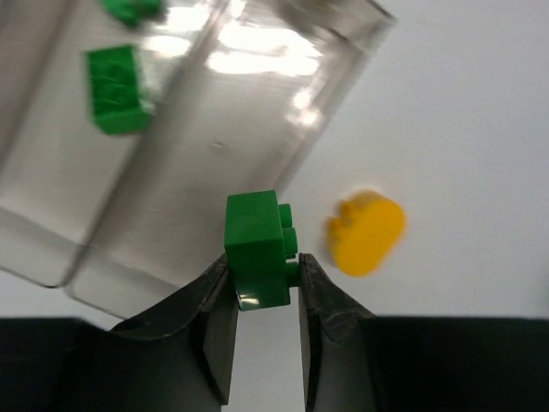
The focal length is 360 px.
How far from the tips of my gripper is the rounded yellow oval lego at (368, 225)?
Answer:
12.5 centimeters
